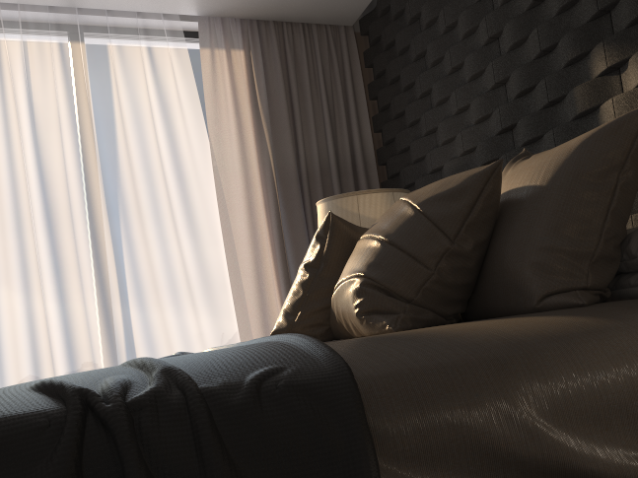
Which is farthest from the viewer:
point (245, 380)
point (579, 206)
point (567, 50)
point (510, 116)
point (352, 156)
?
point (352, 156)

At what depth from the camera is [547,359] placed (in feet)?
5.00

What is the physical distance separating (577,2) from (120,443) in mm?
2405

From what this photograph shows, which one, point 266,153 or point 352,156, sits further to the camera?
point 352,156

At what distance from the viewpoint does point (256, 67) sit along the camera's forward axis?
5.05 m

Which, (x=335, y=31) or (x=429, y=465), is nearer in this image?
(x=429, y=465)

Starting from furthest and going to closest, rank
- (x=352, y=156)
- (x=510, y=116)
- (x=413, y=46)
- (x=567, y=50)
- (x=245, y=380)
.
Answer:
(x=352, y=156) > (x=413, y=46) > (x=510, y=116) > (x=567, y=50) > (x=245, y=380)

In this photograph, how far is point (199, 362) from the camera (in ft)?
5.12

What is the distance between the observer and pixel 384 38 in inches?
191

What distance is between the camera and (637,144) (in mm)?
2027

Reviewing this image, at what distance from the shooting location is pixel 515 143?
11.7 feet

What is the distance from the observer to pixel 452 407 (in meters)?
1.43

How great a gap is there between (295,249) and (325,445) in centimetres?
361

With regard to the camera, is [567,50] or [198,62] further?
[198,62]

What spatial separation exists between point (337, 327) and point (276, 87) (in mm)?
2800

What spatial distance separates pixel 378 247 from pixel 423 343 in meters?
0.63

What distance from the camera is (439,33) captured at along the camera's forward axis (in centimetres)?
419

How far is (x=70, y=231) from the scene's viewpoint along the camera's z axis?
450 cm

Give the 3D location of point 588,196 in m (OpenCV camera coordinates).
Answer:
(0.64, -0.10, 2.02)

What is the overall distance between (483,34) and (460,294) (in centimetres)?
182

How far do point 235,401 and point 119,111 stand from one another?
3593 millimetres

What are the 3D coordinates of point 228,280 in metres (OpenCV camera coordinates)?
(-0.49, 0.23, 4.83)

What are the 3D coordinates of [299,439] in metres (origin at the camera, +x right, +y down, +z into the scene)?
(-0.03, 0.31, 1.34)
